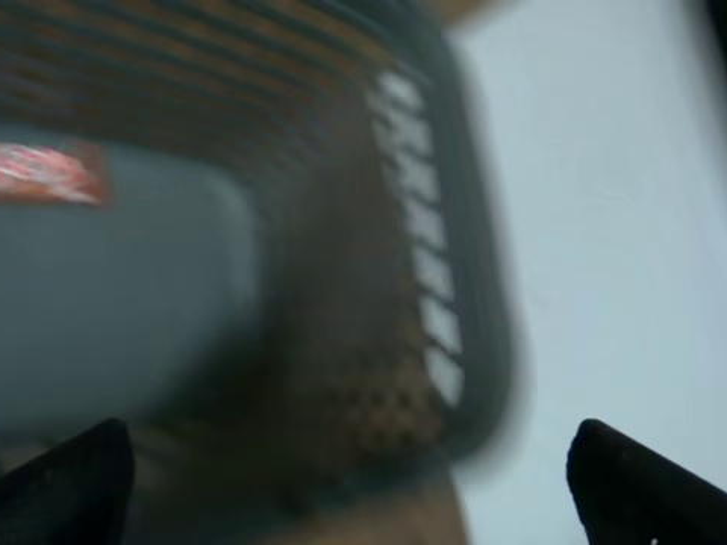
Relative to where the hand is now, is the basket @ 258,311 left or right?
Left for the basket @ 258,311.
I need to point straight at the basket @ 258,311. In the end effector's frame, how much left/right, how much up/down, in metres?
The gripper should go 0.085 m to the left and 0.166 m down.
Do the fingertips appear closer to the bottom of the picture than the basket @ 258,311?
Yes.
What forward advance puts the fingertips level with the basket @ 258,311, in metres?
Something like 0.332 m.
